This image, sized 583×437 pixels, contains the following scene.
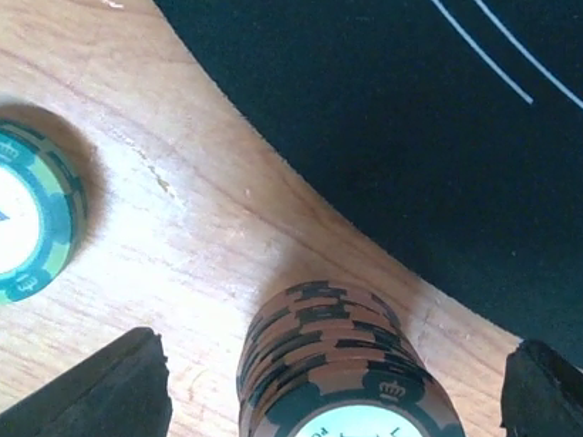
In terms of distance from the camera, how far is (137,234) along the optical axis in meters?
0.132

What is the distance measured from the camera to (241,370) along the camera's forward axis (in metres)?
0.124

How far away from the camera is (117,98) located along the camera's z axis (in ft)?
0.400

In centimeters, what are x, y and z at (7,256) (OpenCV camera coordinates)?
(-6.0, 0.8, 12.5)

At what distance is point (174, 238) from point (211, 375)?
0.120 feet

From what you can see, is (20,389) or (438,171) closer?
(438,171)

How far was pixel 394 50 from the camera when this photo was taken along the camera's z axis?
113 mm

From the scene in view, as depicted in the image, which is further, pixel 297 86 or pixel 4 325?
pixel 4 325

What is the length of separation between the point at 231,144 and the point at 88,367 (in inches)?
2.25

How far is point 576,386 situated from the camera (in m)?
0.072

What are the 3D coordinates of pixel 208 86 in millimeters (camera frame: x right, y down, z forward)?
(-18, -29, 120)

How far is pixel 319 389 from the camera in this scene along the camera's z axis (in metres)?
0.098

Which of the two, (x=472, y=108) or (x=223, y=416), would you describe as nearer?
(x=472, y=108)

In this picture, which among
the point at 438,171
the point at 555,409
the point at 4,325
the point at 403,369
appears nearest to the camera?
the point at 555,409

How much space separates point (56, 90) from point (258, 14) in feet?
0.155

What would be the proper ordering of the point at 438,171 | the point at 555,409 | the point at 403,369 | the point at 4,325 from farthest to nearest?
the point at 4,325 > the point at 438,171 > the point at 403,369 > the point at 555,409

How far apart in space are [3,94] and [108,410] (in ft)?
0.263

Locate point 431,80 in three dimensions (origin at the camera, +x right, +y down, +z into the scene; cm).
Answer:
(3.0, -2.9, 11.4)

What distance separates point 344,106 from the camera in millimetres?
117

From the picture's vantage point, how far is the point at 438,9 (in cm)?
10.9

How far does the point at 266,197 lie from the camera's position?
0.127 metres

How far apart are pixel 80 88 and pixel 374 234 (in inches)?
2.83

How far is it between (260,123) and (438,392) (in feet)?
0.210
